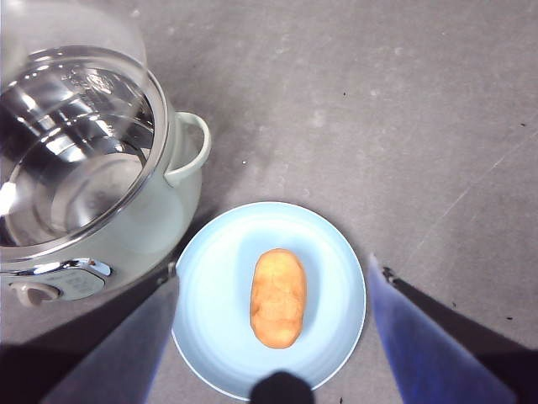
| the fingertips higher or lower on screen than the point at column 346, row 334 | Higher |
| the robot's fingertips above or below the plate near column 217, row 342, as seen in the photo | Above |
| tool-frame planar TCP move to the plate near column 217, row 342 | Left 58 mm, down 199 mm |
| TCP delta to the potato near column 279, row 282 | Right 4 mm, down 125 mm, forward 185 mm |
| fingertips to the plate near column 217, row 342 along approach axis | 190 mm |
